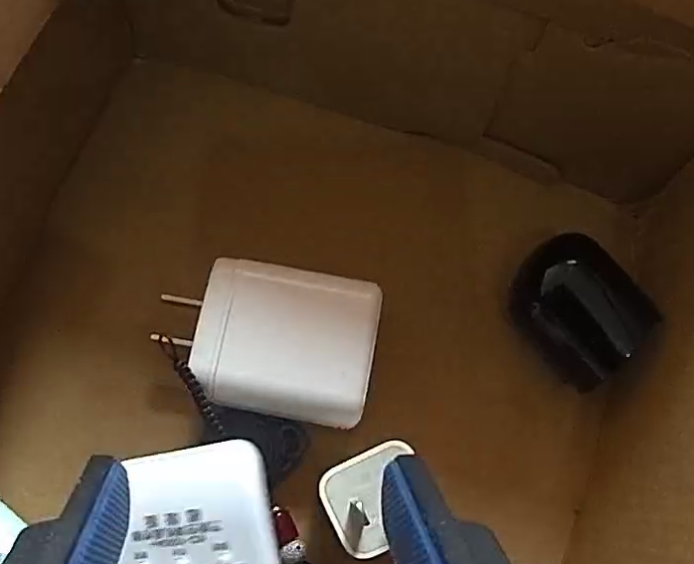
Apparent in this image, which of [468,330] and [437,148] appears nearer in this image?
[468,330]

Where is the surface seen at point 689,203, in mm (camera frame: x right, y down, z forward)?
(112, -26, 176)

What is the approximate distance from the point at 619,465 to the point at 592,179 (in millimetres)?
101

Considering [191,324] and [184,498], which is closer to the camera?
[184,498]

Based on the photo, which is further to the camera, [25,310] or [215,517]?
[25,310]

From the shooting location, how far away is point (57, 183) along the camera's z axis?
0.20 m

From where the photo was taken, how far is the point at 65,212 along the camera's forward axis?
204 millimetres

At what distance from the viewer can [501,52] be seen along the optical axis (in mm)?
172

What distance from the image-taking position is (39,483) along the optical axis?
17.4 cm

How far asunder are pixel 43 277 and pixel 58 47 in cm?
8.0

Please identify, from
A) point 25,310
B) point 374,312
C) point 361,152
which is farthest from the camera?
point 361,152

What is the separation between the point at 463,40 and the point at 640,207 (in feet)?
0.32

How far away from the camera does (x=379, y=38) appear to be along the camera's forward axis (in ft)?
0.60

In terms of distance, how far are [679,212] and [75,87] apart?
209mm

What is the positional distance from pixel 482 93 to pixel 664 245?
8.0 cm

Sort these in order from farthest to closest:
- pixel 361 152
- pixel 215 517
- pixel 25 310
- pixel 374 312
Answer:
pixel 361 152
pixel 25 310
pixel 374 312
pixel 215 517

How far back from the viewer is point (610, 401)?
0.632 feet

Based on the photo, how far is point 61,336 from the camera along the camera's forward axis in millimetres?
190

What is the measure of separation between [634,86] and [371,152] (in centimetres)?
9.7

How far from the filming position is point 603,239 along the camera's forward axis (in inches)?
8.38

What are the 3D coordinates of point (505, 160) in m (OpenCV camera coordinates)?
(0.058, -0.044, 0.216)

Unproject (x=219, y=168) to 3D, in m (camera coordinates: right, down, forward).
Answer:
(-0.045, -0.041, 0.213)

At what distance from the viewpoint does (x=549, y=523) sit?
0.18 m
